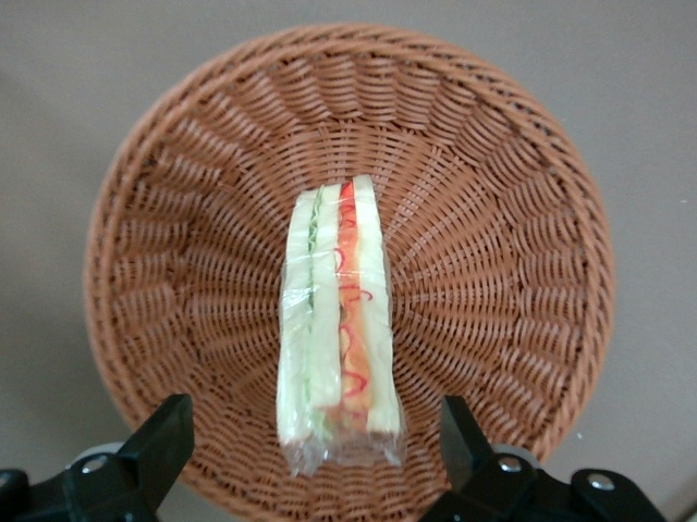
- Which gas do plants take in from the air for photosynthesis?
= Carbon dioxide
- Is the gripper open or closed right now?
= Open
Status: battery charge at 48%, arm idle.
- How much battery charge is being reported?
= The battery charge is at 48%.
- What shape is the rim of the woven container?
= Round
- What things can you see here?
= A wicker basket and a wrapped sandwich
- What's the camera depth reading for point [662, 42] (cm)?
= 25.7
